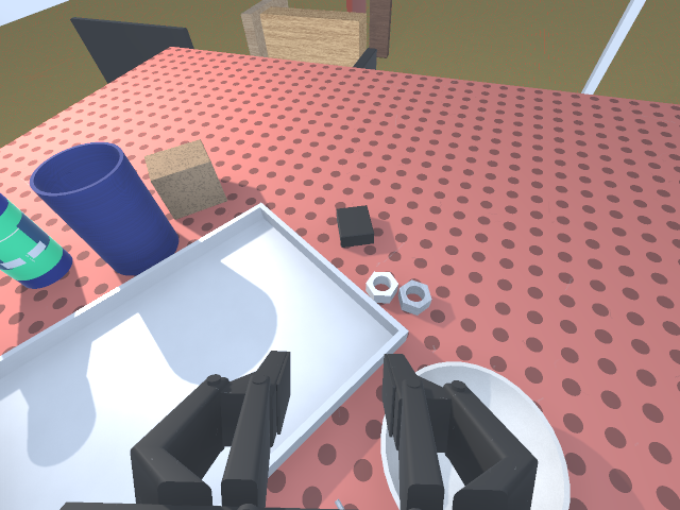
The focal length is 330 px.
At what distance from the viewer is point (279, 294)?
307 millimetres

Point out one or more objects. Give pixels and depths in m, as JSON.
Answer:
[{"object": "nut", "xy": [385, 281], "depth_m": 0.308}, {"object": "block", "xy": [355, 226], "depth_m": 0.337}, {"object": "mug", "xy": [106, 205], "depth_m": 0.268}, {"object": "tray", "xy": [171, 347], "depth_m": 0.279}, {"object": "box", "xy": [185, 179], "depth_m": 0.351}]

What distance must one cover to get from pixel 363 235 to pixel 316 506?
0.22 m

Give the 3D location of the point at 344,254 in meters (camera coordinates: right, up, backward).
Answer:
(0.005, 0.001, -0.338)

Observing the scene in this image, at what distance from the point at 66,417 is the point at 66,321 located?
7.8cm

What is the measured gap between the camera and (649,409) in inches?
9.33

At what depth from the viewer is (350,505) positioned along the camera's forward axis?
8.30 inches

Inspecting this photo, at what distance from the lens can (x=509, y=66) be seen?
2257 mm

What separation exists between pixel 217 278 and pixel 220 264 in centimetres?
1.8

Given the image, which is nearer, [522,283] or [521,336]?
[521,336]

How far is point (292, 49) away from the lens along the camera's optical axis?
219.5cm

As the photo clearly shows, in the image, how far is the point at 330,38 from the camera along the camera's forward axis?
205.8 centimetres

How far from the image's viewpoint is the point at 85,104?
1.859 ft

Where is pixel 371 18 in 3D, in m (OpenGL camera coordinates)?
(0.218, 1.643, -2.265)

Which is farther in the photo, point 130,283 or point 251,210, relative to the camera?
point 251,210

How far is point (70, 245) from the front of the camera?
362 mm

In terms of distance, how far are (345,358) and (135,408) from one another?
16.6 centimetres

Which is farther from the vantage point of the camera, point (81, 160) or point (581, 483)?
point (81, 160)
